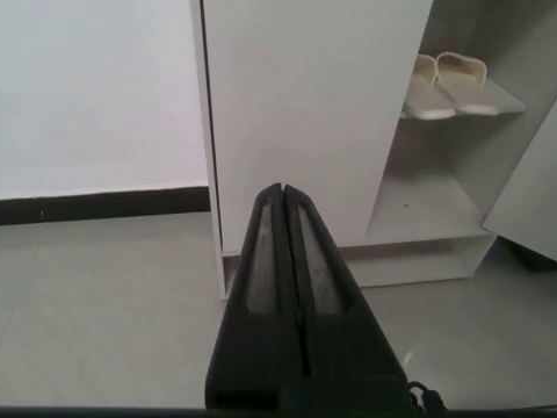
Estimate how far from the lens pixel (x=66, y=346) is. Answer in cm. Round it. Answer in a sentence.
I'd say 63 cm.
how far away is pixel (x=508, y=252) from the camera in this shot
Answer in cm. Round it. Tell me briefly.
Around 84 cm.
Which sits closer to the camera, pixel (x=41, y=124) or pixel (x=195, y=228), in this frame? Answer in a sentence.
That would be pixel (x=41, y=124).
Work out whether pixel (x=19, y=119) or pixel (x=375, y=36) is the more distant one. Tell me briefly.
Probably pixel (x=19, y=119).
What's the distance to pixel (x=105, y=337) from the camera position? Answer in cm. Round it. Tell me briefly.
64 cm.
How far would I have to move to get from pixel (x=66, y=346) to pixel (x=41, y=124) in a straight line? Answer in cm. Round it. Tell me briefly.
approx 41 cm
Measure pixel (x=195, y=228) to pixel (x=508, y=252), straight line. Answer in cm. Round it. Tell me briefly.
~67 cm
